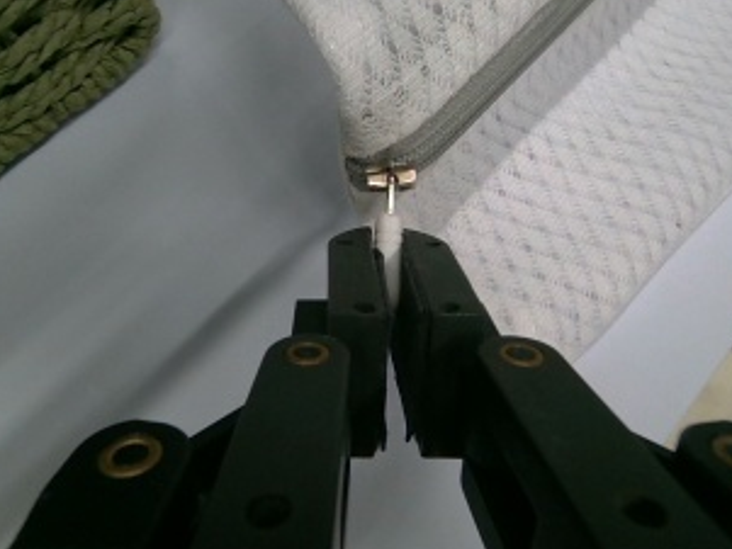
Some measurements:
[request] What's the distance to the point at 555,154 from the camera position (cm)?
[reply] about 14 cm
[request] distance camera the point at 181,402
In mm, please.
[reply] about 111 mm
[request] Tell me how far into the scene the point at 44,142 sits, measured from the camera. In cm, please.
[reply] about 11 cm
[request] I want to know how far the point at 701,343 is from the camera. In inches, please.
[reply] about 5 in
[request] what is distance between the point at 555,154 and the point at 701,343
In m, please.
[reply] about 0.06 m
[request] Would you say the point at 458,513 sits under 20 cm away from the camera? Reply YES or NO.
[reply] YES
